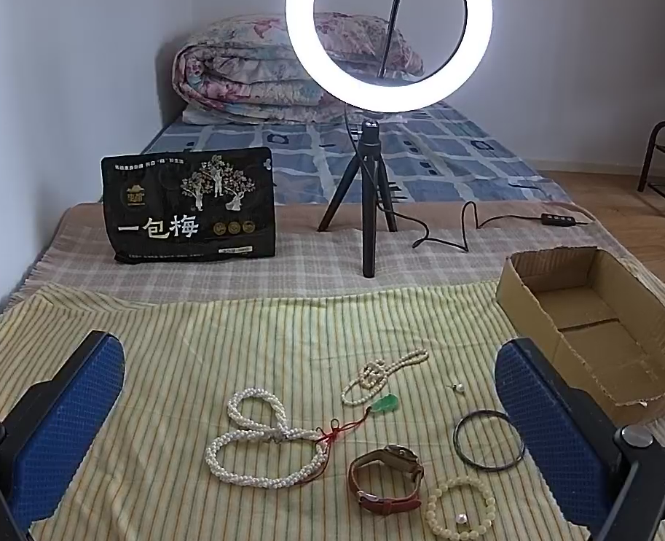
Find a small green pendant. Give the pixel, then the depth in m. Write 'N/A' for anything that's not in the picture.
383,405, 0.411 m
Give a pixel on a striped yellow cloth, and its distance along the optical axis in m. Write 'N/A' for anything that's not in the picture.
174,538, 0.283 m
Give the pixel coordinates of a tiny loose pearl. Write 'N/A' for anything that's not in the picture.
458,388
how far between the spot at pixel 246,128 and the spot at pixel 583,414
It comes to 1.261 m.
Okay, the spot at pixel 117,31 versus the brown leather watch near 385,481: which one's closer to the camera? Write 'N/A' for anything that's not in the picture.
The brown leather watch near 385,481 is the nearer one.
